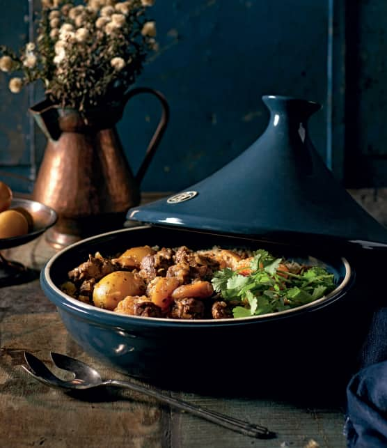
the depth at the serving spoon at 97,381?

roughly 97.8 centimeters

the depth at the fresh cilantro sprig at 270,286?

roughly 99.6 centimeters

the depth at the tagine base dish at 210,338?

roughly 92.2 centimeters

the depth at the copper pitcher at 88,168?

roughly 140.5 centimeters

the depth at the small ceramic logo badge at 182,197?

roughly 113.9 centimeters

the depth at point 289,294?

roughly 98.3 centimeters

